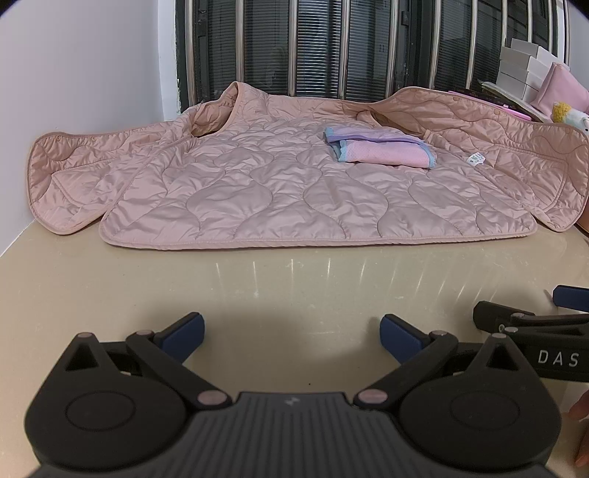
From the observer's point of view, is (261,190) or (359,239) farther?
(261,190)

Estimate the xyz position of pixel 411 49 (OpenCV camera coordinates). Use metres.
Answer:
(0.360, -0.614, 0.624)

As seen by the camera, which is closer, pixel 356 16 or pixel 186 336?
pixel 186 336

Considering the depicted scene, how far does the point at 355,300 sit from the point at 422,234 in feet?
0.336

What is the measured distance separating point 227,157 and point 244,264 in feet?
0.753

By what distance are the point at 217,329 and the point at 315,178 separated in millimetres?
216

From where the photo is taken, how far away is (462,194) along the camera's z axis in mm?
309

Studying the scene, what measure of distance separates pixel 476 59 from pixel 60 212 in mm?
1053

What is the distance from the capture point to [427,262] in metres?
0.206

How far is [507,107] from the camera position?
465 mm

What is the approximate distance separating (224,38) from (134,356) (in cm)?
81.1

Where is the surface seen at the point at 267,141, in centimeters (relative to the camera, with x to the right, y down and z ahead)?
(-4.4, -18.0, 43.2)

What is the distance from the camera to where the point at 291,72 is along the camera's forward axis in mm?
604

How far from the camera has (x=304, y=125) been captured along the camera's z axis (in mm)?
540

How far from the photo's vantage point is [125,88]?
19.10 inches

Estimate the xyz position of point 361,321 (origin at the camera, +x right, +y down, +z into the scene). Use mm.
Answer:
(41, 44, 162)

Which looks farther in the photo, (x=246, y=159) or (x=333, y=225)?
(x=246, y=159)

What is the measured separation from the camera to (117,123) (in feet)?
1.609

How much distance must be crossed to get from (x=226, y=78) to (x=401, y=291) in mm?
742

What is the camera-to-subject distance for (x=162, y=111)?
28.02 inches

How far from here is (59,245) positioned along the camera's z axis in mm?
223

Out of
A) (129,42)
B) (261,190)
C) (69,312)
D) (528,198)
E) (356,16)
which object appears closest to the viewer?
(69,312)

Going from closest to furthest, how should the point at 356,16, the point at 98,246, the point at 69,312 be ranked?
the point at 69,312 → the point at 98,246 → the point at 356,16
